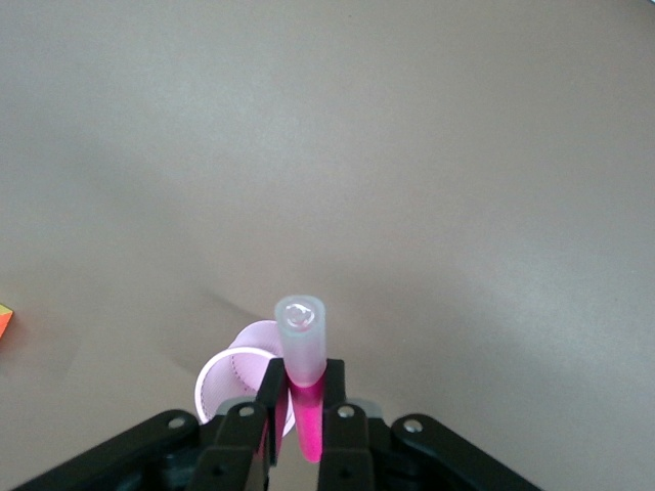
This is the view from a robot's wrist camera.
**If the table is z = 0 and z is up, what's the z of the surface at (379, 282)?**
about 0.0 in

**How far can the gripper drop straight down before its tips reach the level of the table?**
about 10.1 in

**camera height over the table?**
about 16.3 in

